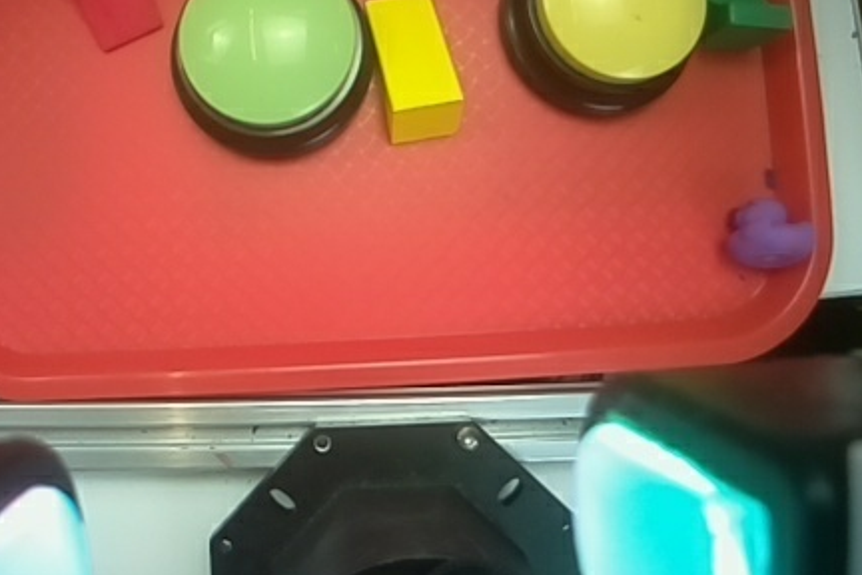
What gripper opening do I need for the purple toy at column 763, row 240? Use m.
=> 0.033 meters
